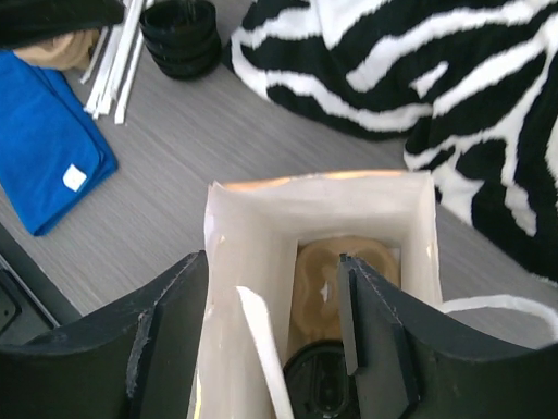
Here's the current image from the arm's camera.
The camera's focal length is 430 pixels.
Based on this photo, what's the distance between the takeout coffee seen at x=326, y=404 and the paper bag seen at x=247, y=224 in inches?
6.5 inches.
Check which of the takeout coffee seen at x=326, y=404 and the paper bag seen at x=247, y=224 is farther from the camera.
The takeout coffee.
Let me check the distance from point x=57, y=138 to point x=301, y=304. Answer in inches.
16.0 inches.
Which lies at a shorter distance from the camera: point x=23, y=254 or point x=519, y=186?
Point x=519, y=186.
